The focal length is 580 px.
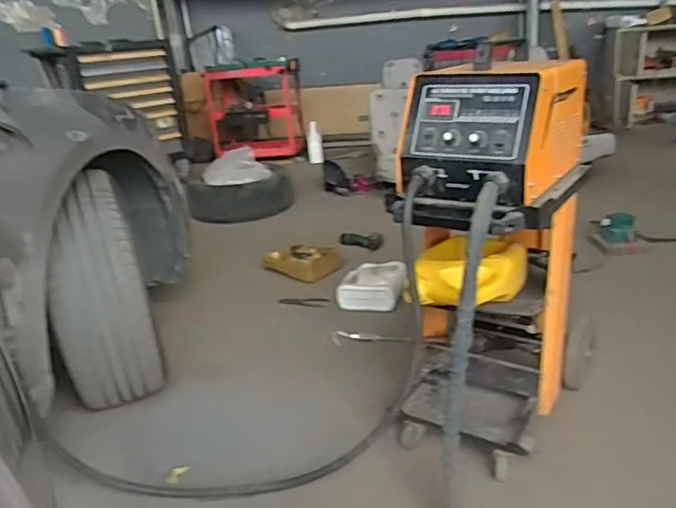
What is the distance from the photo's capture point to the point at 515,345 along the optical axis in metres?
1.569

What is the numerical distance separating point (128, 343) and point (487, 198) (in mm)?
927

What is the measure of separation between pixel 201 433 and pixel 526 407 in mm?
896

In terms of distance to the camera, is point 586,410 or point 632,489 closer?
point 632,489

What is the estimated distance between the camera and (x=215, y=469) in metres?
1.567

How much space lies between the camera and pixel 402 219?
1177 mm

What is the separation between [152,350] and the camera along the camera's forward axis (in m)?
1.519

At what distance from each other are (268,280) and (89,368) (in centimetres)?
107.9

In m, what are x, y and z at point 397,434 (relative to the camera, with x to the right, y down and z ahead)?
(0.147, 0.438, 1.429)

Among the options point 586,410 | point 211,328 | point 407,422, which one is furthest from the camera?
point 211,328

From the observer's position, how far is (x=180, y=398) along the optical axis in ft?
5.872

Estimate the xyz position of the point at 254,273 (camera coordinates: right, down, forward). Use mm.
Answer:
(-356, 82, 2547)

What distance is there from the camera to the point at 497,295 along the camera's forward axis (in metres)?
1.260

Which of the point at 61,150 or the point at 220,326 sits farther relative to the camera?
the point at 220,326

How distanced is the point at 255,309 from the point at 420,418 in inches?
40.59

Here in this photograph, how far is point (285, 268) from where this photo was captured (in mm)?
2429

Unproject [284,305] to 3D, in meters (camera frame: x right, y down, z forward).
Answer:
(-0.202, 0.194, 2.243)

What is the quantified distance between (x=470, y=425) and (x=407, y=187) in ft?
1.943

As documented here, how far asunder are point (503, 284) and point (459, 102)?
406mm

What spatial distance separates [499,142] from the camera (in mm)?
1113

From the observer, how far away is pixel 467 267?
108.2cm

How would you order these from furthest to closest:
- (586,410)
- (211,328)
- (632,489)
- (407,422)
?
(211,328), (407,422), (586,410), (632,489)
